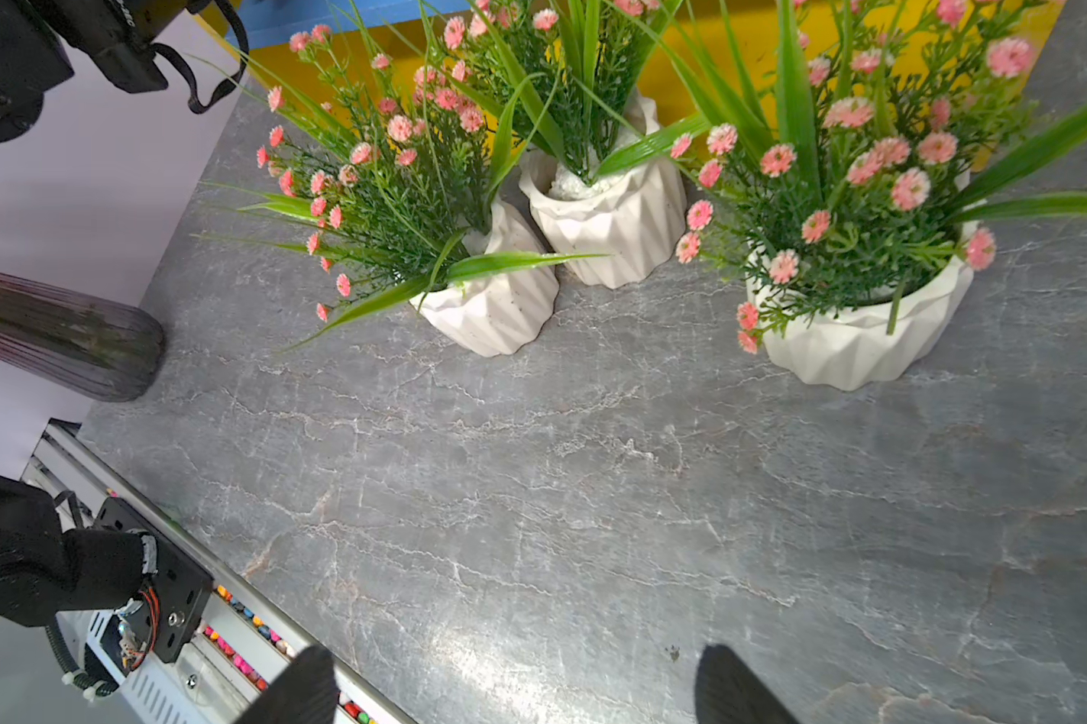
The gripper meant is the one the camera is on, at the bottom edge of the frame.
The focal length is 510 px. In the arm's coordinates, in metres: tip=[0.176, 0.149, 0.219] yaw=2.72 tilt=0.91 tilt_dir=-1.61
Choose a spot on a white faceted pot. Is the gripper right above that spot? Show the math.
White faceted pot: pixel (839, 350)
Spot straight below the gripper: (685, 626)
Error right in the image ≈ 0.087 m
Error up in the image ≈ 0.109 m
Image right, in the arm's axes = (cos(yaw), sin(yaw)) = (cos(2.72), sin(2.72)) = (-0.912, 0.409)
Image up, in the arm's axes = (-sin(yaw), cos(yaw)) = (-0.409, -0.912)
Move = error right * image right + error up * image up = 0.087 * (-0.912, 0.409) + 0.109 * (-0.409, -0.912) = (-0.124, -0.064) m
Goal = tip + move = (0.176, 0.149) + (-0.124, -0.064) = (0.052, 0.085) m
Length of the move = sqrt((-0.124)^2 + (-0.064)^2) = 0.140 m
Lined up (within 0.02 m)? 0.140 >= 0.02, so no
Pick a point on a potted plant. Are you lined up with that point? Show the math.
Potted plant: pixel (839, 213)
Spot straight below the gripper: (685, 626)
Error right in the image ≈ 0.083 m
Error up in the image ≈ 0.127 m
Image right, in the arm's axes = (cos(yaw), sin(yaw)) = (cos(2.72), sin(2.72)) = (-0.912, 0.409)
Image up, in the arm's axes = (-sin(yaw), cos(yaw)) = (-0.409, -0.912)
Move = error right * image right + error up * image up = 0.083 * (-0.912, 0.409) + 0.127 * (-0.409, -0.912) = (-0.128, -0.082) m
Goal = tip + move = (0.176, 0.149) + (-0.128, -0.082) = (0.048, 0.067) m
Length of the move = sqrt((-0.128)^2 + (-0.082)^2) = 0.152 m
Lined up (within 0.02 m)? 0.152 >= 0.02, so no
